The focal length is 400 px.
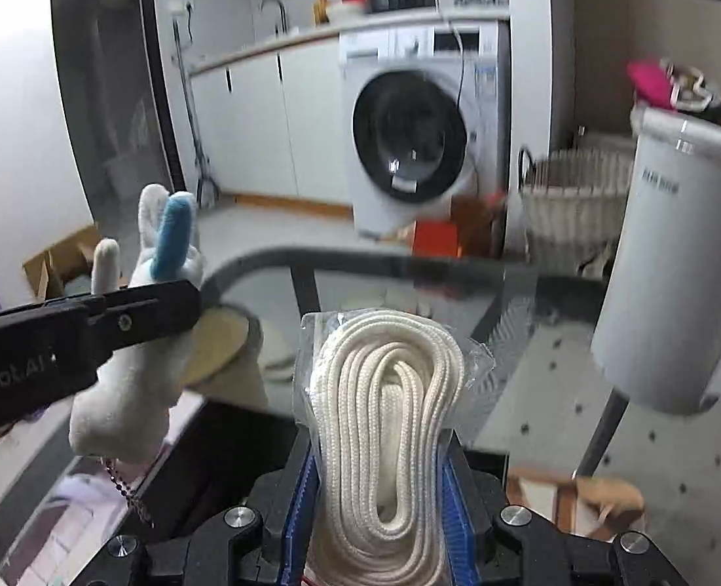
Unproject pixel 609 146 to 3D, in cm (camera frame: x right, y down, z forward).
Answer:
(80.3, -51.0, 107.8)

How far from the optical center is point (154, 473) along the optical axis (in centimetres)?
17.9

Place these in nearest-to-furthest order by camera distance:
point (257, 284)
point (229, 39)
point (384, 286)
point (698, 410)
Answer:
point (698, 410)
point (384, 286)
point (257, 284)
point (229, 39)

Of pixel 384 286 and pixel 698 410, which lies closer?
pixel 698 410

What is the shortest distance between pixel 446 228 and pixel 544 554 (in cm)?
109.3

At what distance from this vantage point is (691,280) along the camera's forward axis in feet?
0.664

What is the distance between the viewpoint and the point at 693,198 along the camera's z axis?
182 millimetres

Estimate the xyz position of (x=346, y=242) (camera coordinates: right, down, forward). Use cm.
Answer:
(-5.6, -20.8, 163.8)

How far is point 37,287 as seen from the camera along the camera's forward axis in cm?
110.1

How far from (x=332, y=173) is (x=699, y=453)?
1.662 m

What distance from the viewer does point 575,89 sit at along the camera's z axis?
130.0 centimetres

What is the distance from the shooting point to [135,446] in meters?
0.137

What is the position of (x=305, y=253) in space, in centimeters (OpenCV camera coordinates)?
(-7.8, -5.6, 57.1)

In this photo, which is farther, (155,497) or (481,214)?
(481,214)

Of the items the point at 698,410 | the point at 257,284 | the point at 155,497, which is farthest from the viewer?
the point at 257,284

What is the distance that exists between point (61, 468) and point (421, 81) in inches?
49.67

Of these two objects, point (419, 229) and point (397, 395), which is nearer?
point (397, 395)

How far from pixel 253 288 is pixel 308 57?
1.350m

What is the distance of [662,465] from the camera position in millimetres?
604

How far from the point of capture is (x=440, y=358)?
11.8 centimetres

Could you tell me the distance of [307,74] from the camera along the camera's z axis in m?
1.522

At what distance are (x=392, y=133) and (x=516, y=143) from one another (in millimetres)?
446

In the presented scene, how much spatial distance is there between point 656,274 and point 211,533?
29.7cm
